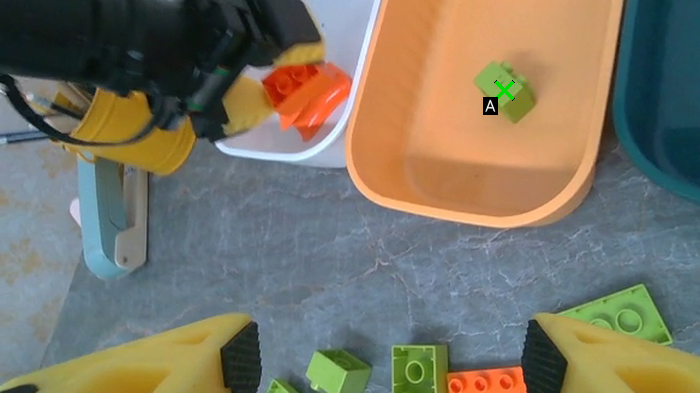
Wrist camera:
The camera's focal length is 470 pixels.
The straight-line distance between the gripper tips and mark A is 9.4 inches.
